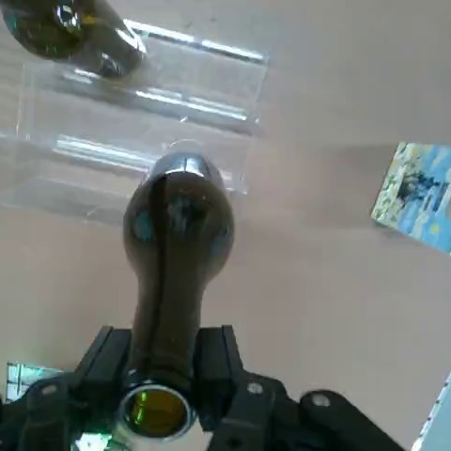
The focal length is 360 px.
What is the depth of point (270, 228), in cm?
57.0
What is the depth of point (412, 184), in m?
0.492
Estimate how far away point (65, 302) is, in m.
0.607
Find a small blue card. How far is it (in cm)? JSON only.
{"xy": [434, 183], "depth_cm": 45.4}
